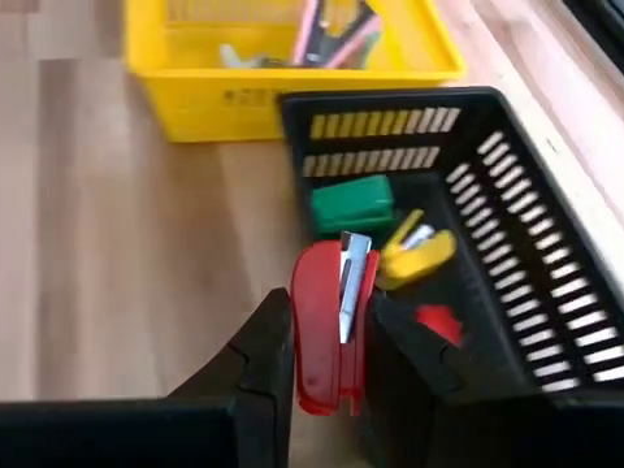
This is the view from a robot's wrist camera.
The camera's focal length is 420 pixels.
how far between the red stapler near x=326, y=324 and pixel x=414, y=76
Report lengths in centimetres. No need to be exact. 14 cm
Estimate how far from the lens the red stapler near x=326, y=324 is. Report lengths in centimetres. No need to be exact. 9 cm
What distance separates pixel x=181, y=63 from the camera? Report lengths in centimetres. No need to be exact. 24 cm
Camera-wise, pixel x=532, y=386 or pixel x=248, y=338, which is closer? pixel x=248, y=338
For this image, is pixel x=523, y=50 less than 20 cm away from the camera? no
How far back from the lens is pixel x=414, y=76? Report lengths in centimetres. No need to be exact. 19 cm
